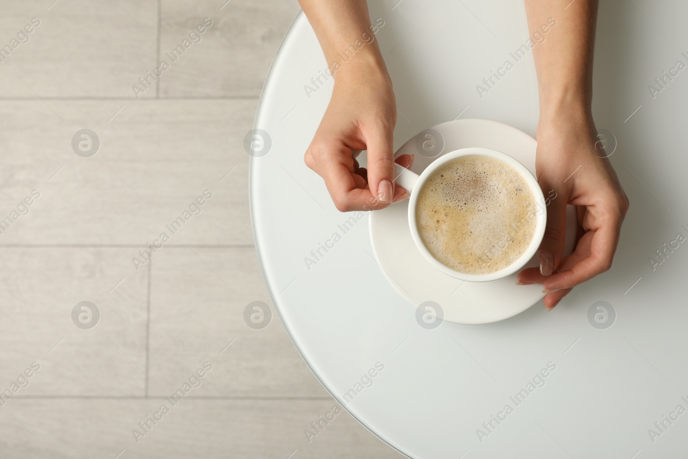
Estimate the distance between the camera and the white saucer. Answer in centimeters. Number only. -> 44.5
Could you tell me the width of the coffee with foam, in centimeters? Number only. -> 8.8
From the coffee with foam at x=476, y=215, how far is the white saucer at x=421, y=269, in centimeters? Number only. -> 6.2
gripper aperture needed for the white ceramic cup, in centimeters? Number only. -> 9.5
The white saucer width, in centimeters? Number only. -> 15.8
